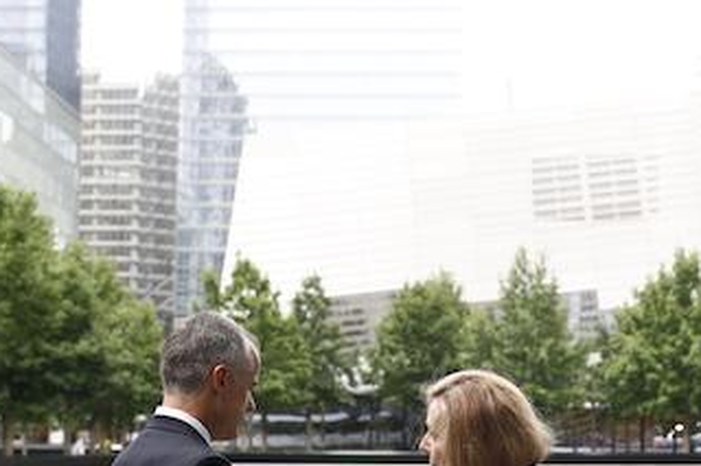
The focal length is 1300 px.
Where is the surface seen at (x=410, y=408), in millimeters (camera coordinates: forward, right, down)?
(61266, 2844, 8283)

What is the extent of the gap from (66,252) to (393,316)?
50.6 ft

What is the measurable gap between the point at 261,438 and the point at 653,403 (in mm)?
26784

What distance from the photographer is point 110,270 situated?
56157 mm

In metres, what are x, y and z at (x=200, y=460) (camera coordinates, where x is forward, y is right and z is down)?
(3.16, -0.36, 0.55)

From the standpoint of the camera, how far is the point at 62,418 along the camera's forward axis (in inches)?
1866

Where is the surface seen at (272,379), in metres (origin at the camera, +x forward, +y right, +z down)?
(53.97, -3.16, 6.05)

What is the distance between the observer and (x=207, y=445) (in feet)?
10.7

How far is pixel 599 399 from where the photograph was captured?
181 feet

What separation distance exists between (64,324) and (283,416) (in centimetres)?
3878

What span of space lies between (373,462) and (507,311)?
32068 millimetres

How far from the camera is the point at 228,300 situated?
54963 mm

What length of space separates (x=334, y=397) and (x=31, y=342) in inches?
825

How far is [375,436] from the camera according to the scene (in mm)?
71517

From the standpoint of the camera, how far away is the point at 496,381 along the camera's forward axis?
121 inches

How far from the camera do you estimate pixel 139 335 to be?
5863 cm

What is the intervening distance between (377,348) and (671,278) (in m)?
13.3

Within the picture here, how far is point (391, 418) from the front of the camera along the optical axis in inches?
2914
